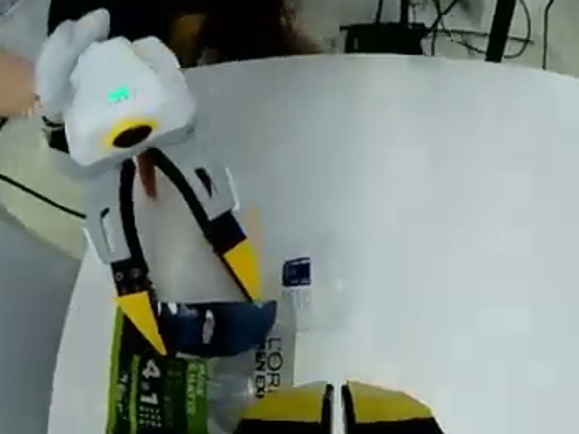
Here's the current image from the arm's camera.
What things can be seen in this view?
A robot arm with yellow-tipped fingers, a white table, a green package, a clear item with dark lettering, a dark blue object, cables
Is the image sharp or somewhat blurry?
Somewhat blurry
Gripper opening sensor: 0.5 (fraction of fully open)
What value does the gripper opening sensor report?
0.5 of fully open
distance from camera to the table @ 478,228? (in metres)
about 0.245 m
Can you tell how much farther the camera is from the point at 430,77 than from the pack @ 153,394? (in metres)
about 0.126 m
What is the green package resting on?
The white table
